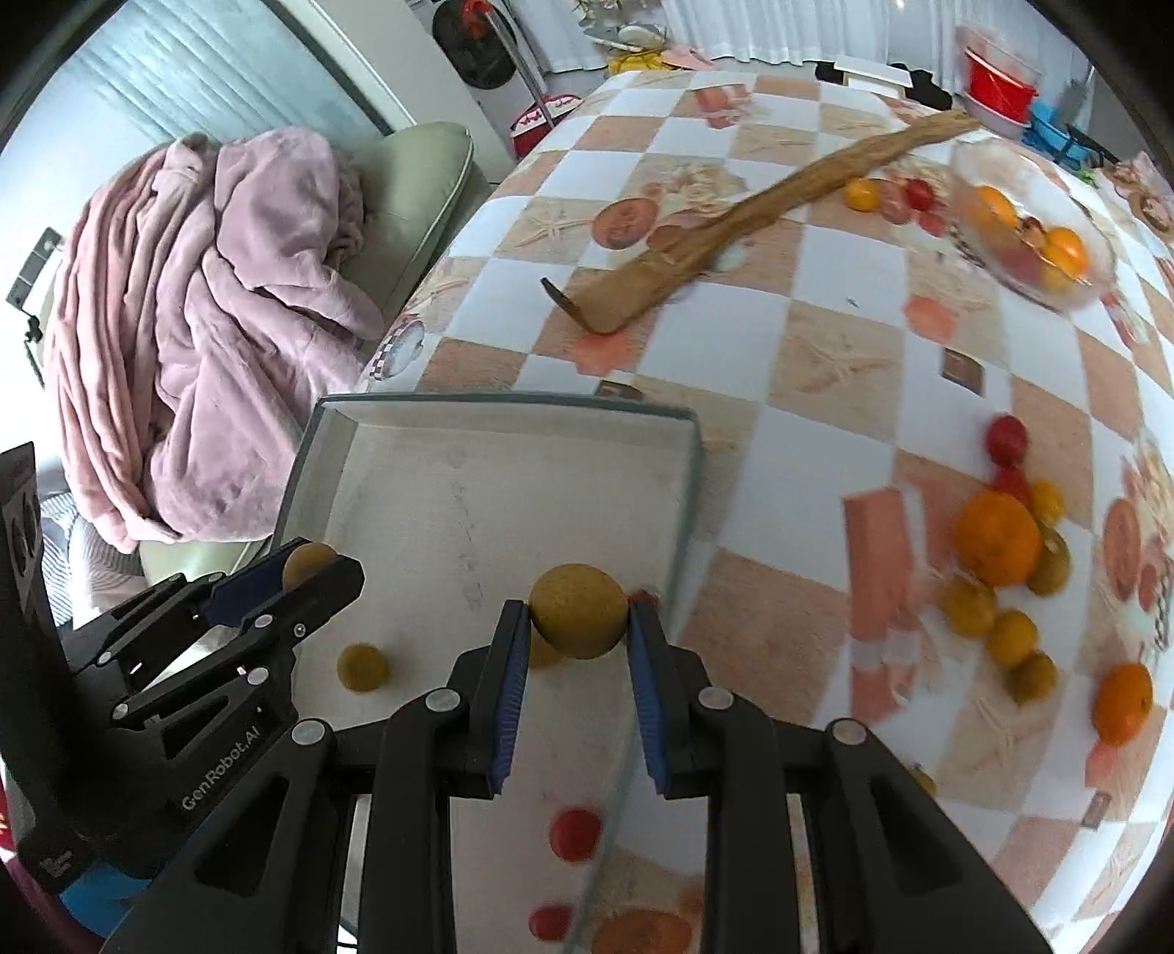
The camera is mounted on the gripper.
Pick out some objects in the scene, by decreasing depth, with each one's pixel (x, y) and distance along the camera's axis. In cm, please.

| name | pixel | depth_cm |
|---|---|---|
| green chair | [422, 183] | 56.2 |
| wooden spatula | [616, 299] | 22.1 |
| white rectangular tray | [450, 508] | 21.4 |
| red cherry tomato | [574, 833] | 13.8 |

